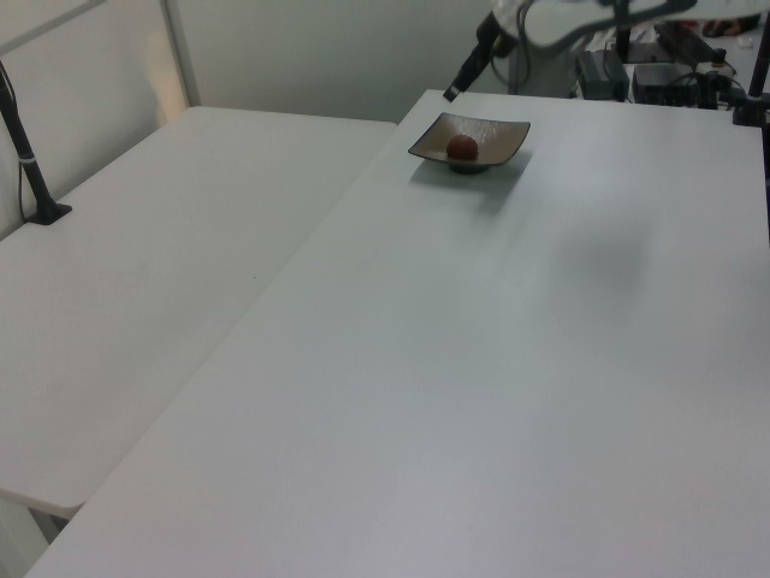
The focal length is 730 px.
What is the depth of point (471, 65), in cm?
126.7
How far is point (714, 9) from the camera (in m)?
0.994
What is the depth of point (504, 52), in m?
1.271
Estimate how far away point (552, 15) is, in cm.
107.3
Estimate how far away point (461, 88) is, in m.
1.298
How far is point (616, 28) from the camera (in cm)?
104.4
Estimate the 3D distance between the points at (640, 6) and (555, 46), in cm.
13.1
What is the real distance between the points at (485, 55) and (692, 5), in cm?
37.7
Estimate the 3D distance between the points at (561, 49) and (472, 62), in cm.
20.3
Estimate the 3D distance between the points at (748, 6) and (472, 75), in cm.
44.7
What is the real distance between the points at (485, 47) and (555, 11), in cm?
21.3
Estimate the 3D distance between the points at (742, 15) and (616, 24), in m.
0.165
